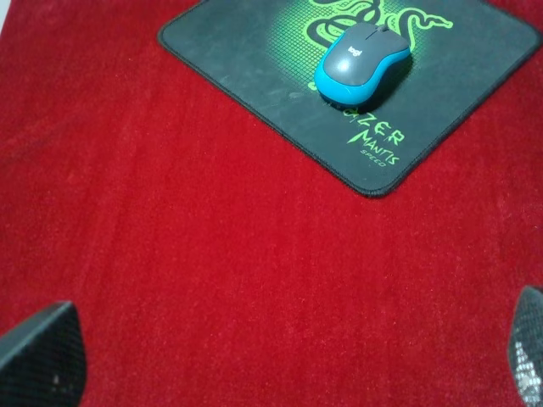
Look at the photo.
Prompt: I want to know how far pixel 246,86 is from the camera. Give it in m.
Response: 0.459

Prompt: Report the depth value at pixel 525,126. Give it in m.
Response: 0.426

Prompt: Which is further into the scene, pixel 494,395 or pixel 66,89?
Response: pixel 66,89

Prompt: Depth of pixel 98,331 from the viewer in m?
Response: 0.354

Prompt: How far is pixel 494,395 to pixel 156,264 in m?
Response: 0.240

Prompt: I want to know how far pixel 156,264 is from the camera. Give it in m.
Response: 0.378

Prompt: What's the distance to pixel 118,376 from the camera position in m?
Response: 0.338

